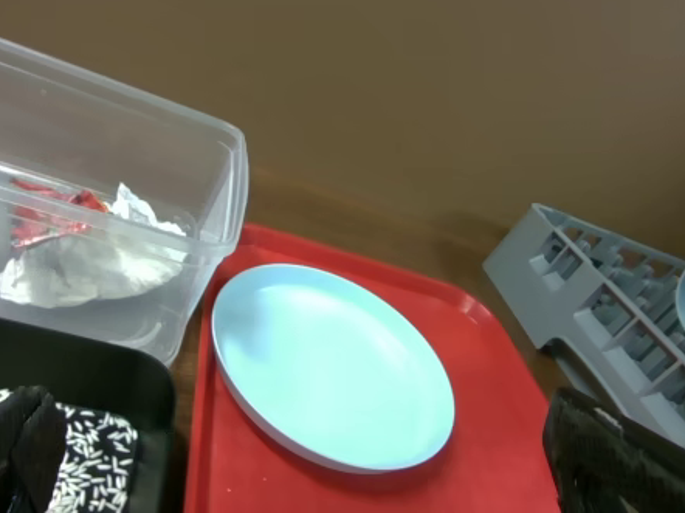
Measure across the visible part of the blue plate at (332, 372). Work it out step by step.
True span ≈ 18.0 cm
Opposite edges: (218, 297), (441, 445)
Span in the image = √((441 − 218)² + (445 − 297)²) = 268 px
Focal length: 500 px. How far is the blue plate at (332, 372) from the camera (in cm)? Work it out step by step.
Distance = focal length × true span / span in the image = 500 × 18.0 / 268 = 33.6 cm
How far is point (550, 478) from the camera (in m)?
0.36
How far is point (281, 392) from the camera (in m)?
0.33
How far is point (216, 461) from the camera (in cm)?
27.1
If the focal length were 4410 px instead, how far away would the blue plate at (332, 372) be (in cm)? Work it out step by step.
Distance = focal length × true span / span in the image = 4410 × 18.0 / 268 = 296.2 cm
